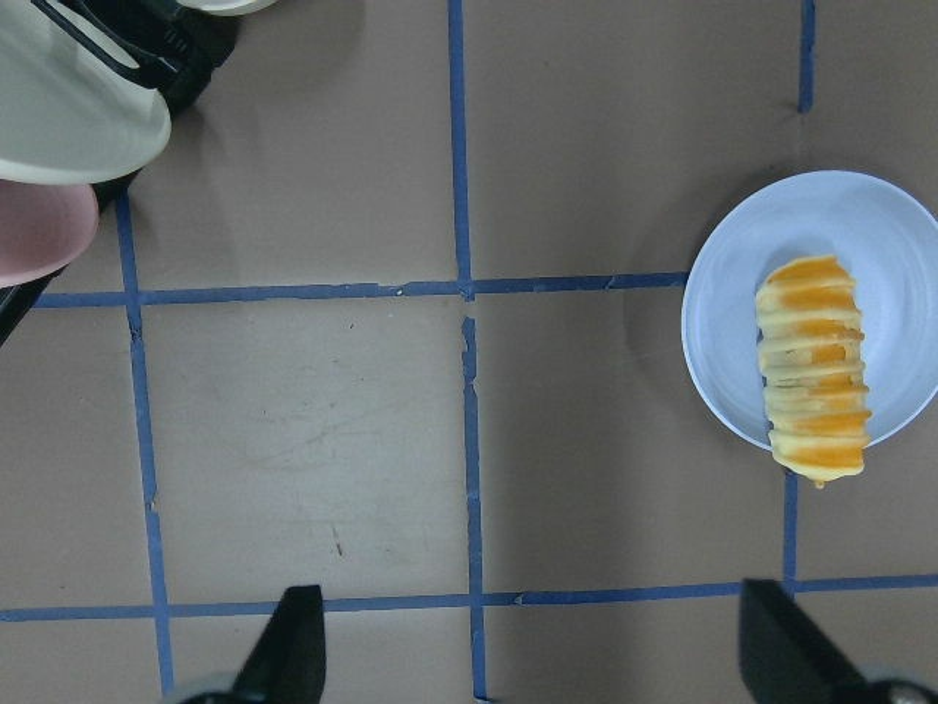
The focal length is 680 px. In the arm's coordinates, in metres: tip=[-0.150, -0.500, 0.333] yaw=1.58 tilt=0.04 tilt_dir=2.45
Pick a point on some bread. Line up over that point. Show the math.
Bread: at (818, 414)
Spot straight below the gripper: (482, 393)
Gap right in the picture ≈ 0.219 m
Gap up in the picture ≈ -0.011 m
Picture right, in the arm's axes = (cos(yaw), sin(yaw)) = (cos(1.58), sin(1.58)) = (-0.009, 1.000)
Picture up, in the arm's axes = (-sin(yaw), cos(yaw)) = (-1.000, -0.009)
Move = gap right × picture right + gap up × picture up = 0.219 × (-0.009, 1.000) + (-0.011) × (-1.000, -0.009) = (0.009, 0.219) m
Goal = tip + move = (-0.150, -0.500) + (0.009, 0.219) = (-0.141, -0.281) m
Distance to move = √(0.009² + 0.219²) = 0.219 m
Lined up before the move (within 0.02 m)? 0.219 ≥ 0.02, so no
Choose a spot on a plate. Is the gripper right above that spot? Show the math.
Plate: at (852, 216)
Spot straight below the gripper: (482, 393)
Gap right in the picture ≈ 0.264 m
Gap up in the picture ≈ 0.123 m
Picture right, in the arm's axes = (cos(yaw), sin(yaw)) = (cos(1.58), sin(1.58)) = (-0.009, 1.000)
Picture up, in the arm's axes = (-sin(yaw), cos(yaw)) = (-1.000, -0.009)
Move = gap right × picture right + gap up × picture up = 0.264 × (-0.009, 1.000) + 0.123 × (-1.000, -0.009) = (-0.125, 0.263) m
Goal = tip + move = (-0.150, -0.500) + (-0.125, 0.263) = (-0.275, -0.237) m
Distance to move = √((-0.125)² + 0.263²) = 0.291 m
Lined up (within 0.02 m)? 0.291 ≥ 0.02, so no
